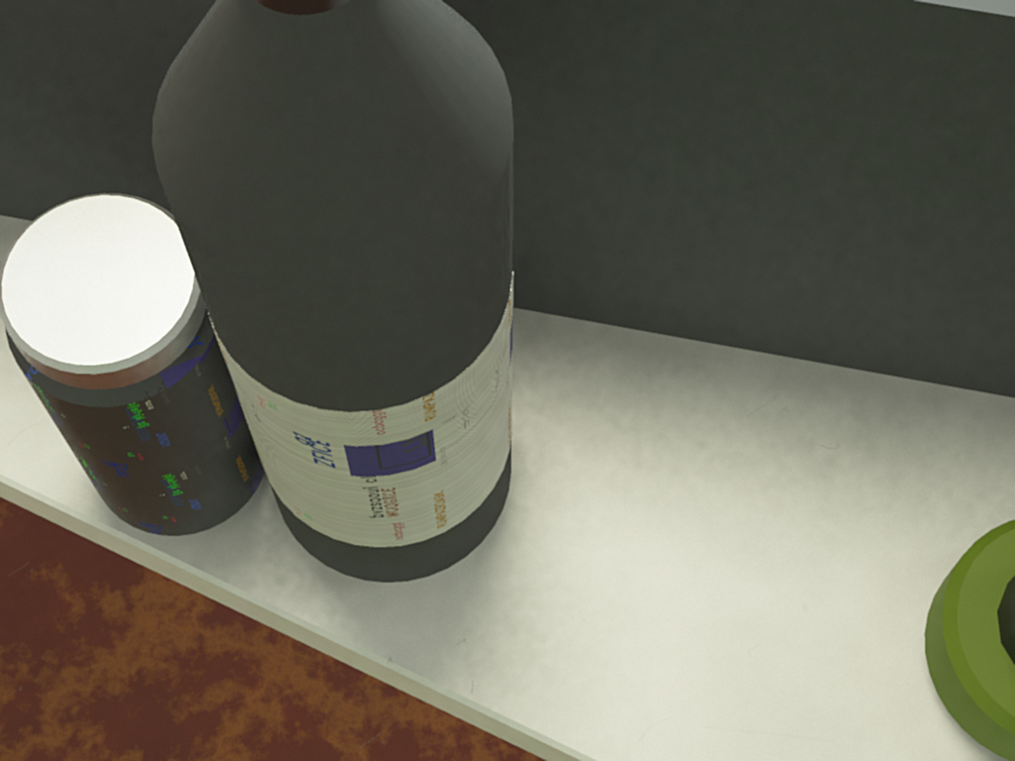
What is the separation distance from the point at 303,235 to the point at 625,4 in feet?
0.439

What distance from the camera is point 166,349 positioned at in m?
0.491

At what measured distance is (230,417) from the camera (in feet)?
1.820

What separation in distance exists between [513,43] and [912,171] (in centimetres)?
12.8

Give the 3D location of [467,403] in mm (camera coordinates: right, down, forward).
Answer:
(-12, 7, 492)

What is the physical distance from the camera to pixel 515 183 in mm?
568

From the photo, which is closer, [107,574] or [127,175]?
[127,175]

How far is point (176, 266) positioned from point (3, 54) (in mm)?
118

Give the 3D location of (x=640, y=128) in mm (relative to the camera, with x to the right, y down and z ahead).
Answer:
(41, -78, 522)

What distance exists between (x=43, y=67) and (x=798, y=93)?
24.9cm

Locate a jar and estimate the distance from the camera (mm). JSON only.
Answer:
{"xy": [129, 363], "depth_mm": 486}

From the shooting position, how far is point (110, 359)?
0.486 meters

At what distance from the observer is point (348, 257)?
0.391m

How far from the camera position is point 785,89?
1.605 ft

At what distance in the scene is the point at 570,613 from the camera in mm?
602

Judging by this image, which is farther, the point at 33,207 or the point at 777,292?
the point at 33,207

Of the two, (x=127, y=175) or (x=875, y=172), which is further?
(x=127, y=175)

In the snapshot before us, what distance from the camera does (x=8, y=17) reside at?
0.537 meters
